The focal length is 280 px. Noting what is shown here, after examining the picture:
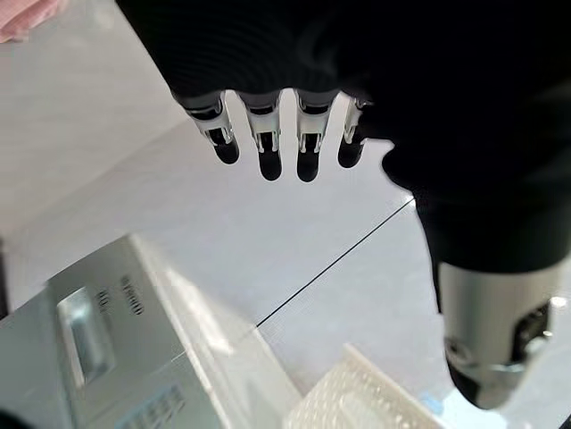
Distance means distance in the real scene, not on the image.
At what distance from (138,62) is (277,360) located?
3.810ft

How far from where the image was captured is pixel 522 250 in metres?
0.06

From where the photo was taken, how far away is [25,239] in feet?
3.39

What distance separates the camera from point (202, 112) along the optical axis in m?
0.11

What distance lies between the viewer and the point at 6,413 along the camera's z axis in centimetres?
27.8

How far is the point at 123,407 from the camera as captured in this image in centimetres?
26.8

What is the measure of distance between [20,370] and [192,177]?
2.992ft

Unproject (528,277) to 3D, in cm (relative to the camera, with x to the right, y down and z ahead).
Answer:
(5.3, 1.0, 6.2)

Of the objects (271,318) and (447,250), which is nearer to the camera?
(447,250)

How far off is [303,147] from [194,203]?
96.8 centimetres

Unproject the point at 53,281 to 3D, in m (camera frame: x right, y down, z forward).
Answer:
(-0.294, 0.064, 0.346)

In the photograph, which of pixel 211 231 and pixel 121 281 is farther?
pixel 211 231

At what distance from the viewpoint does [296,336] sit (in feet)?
2.60

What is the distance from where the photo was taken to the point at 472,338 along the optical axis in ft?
0.25

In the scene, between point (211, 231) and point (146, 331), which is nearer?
point (146, 331)

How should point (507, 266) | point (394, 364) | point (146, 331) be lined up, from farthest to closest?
1. point (394, 364)
2. point (146, 331)
3. point (507, 266)

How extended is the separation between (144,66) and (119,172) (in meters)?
0.43

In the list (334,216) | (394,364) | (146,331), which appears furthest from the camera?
(334,216)

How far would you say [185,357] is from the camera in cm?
28.3

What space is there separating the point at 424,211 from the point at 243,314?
2.717 ft

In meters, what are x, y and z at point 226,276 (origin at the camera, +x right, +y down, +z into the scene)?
(-0.211, 0.149, 0.899)

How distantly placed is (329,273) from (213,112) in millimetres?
789

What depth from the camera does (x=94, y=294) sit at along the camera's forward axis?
331mm
